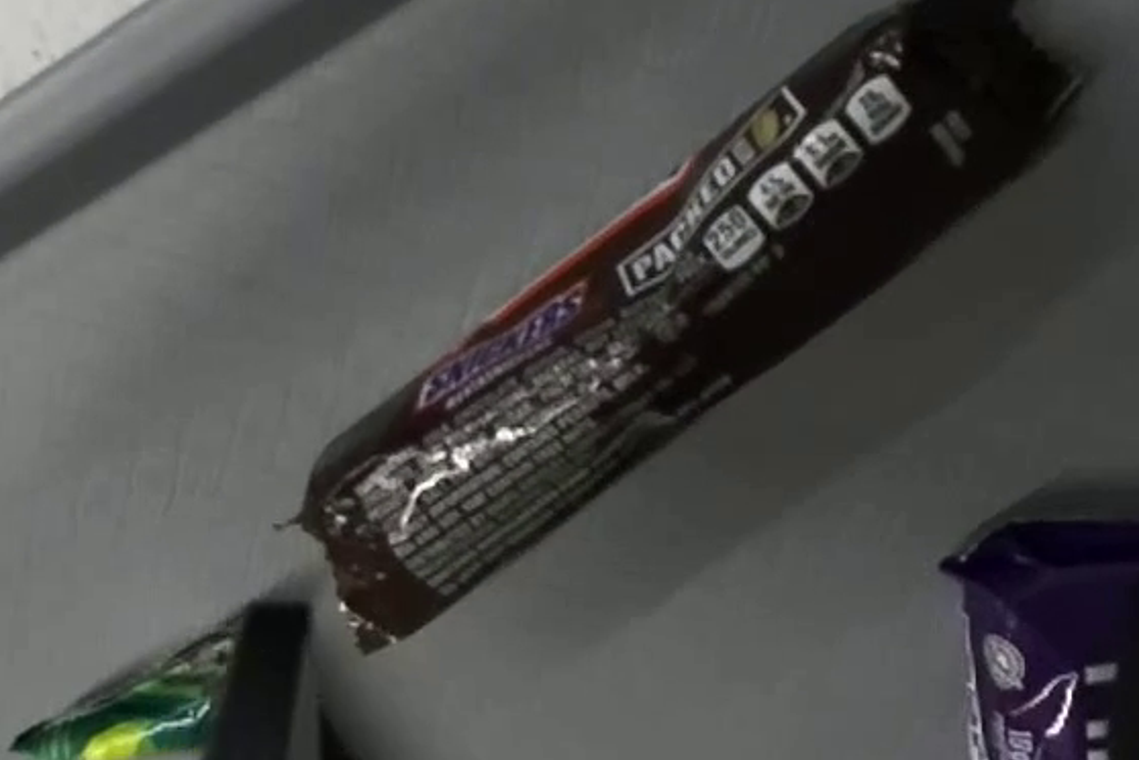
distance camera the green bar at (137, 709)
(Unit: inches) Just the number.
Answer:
10.5
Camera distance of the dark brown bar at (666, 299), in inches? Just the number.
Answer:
8.4
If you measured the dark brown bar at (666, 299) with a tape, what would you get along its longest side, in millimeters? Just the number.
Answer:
131
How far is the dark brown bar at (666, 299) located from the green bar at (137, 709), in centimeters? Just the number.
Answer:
12.1
